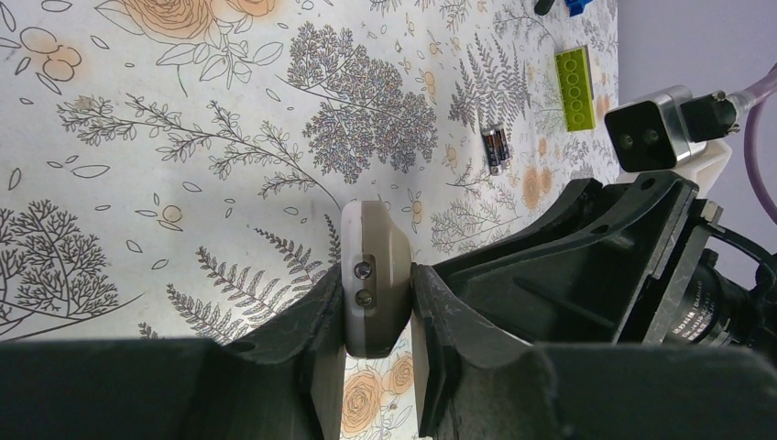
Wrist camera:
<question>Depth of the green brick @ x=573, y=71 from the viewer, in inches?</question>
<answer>Close to 18.2 inches.</answer>
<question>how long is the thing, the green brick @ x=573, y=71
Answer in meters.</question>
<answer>Approximately 0.096 meters.</answer>
